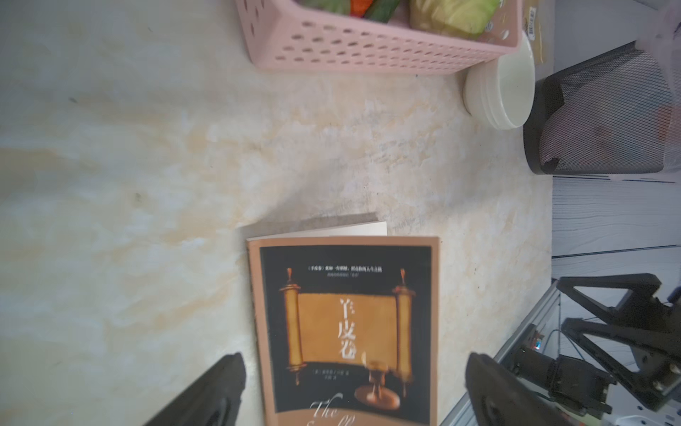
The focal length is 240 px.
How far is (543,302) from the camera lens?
1.968 ft

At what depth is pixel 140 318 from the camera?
0.160 metres

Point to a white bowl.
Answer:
[505,92]

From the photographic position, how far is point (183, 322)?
0.174 m

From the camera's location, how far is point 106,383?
153 millimetres

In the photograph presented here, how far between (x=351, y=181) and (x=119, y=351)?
0.216 metres

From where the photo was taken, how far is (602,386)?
0.394 metres

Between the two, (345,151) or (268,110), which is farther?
(345,151)

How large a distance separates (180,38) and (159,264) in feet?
0.471

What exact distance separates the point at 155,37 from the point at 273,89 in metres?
0.076

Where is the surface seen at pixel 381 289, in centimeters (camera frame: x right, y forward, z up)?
(2.8, 18.3, -4.9)

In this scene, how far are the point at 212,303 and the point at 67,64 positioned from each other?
0.159 meters

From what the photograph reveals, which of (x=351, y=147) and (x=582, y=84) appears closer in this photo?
(x=351, y=147)

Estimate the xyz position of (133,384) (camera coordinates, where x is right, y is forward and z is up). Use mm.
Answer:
(-144, 160, -103)

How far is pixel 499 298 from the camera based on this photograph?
0.470 meters

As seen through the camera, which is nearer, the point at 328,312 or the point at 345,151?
the point at 328,312

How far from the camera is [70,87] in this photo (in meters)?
0.134

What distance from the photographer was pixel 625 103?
36.4 cm
